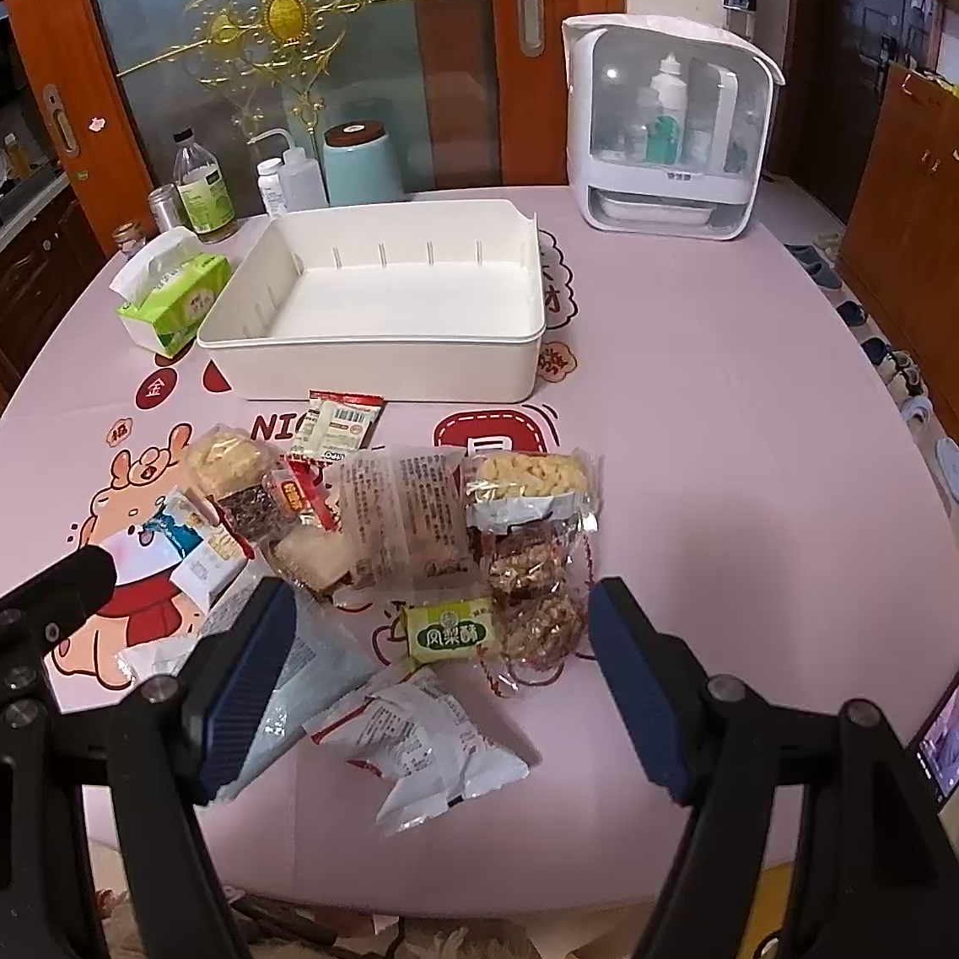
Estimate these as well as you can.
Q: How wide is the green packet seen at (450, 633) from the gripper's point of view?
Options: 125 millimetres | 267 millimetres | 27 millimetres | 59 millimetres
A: 59 millimetres
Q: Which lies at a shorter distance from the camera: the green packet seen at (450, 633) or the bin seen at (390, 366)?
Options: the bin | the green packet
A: the green packet
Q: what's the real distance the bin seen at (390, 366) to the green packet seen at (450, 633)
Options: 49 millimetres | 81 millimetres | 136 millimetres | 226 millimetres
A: 226 millimetres
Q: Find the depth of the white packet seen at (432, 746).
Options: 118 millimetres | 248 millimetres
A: 248 millimetres
